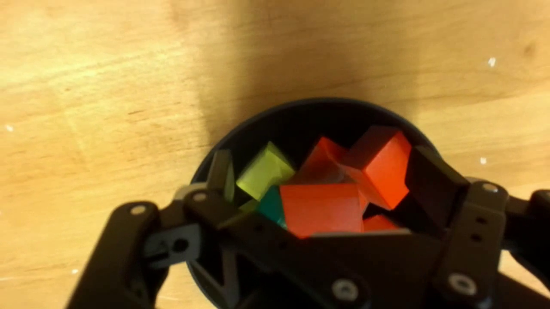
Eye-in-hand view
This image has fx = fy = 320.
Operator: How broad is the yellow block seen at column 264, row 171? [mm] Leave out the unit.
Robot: 23
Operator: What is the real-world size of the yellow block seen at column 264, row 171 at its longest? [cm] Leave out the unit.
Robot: 3.6
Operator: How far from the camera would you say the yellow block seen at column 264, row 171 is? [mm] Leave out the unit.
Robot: 215
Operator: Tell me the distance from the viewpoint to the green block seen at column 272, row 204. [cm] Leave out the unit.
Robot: 20.5
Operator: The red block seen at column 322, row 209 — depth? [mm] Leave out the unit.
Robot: 186
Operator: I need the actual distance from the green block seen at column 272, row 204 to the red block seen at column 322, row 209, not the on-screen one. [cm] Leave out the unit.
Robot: 3.5
